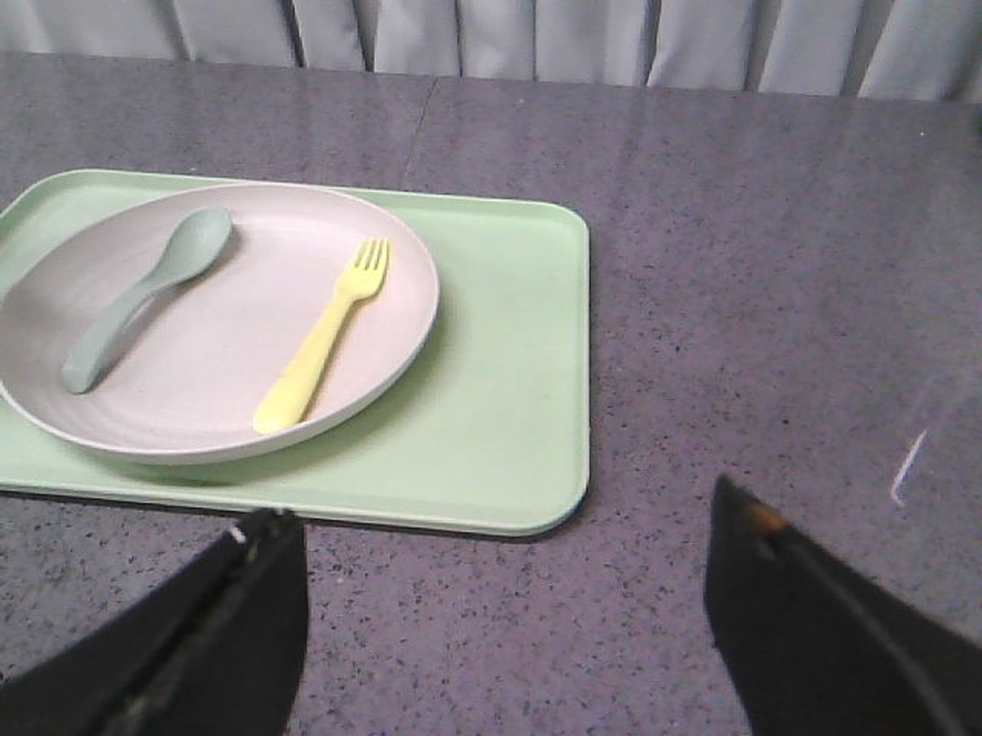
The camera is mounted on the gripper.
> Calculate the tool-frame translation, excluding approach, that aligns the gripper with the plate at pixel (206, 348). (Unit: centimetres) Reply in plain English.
To line the gripper up with the plate at pixel (206, 348) in its own frame, it should move 15.7cm to the left and 7.3cm down.
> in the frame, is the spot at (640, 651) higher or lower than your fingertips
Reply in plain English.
The spot at (640, 651) is lower in the frame.
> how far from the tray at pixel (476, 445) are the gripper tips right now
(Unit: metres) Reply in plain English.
The straight-line distance between the gripper tips and the tray at pixel (476, 445) is 0.248m.
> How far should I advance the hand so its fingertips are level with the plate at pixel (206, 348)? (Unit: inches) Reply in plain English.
Ignoring sideways offset, the plate at pixel (206, 348) is ahead of the fingertips along the tool axis by 11.3in.
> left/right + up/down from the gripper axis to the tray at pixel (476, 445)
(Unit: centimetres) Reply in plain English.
In the gripper frame, pointing the fingers straight at the tray at pixel (476, 445) calls for a shift of 0.9cm to the left and 10.0cm down.
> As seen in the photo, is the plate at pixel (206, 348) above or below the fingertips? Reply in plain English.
The plate at pixel (206, 348) appears above the fingertips in the photo.
